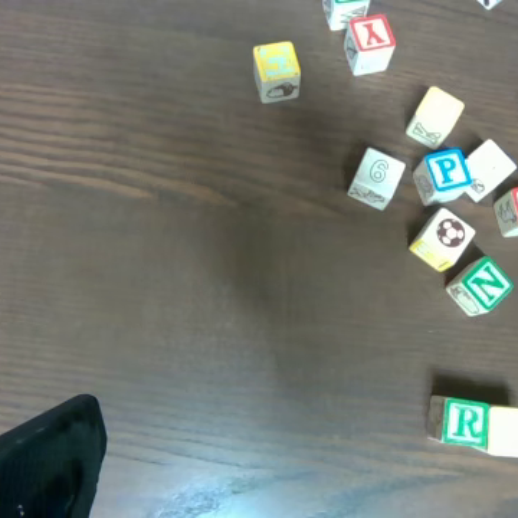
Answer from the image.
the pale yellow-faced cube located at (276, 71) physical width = 34 millimetres
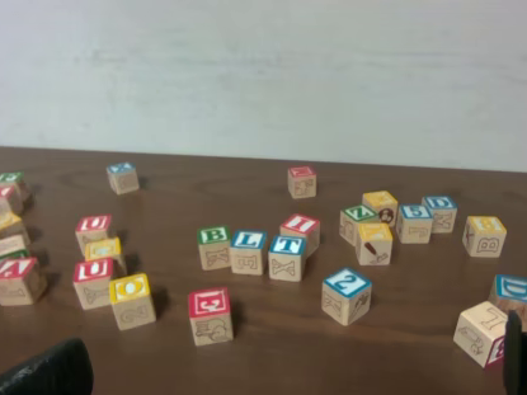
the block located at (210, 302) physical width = 29 millimetres
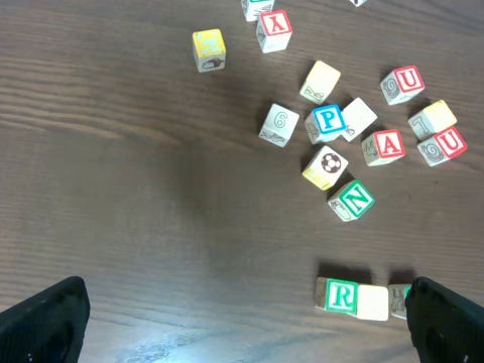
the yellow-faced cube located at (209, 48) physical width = 34 millimetres
